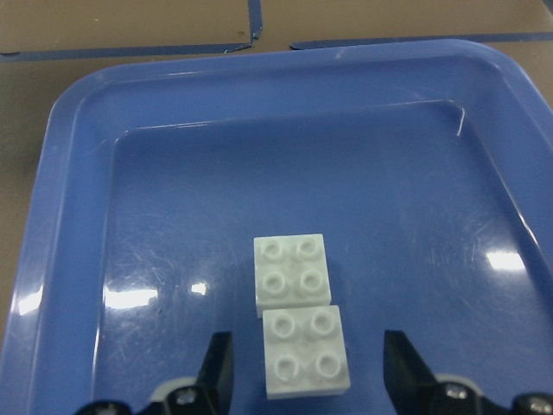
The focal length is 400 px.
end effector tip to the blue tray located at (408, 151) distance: 14.9 cm.
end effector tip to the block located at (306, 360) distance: 0.8 cm.
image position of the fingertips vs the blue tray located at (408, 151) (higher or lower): Lower.
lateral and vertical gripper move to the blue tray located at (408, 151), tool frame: Right by 7.0 cm, then up by 8.2 cm.
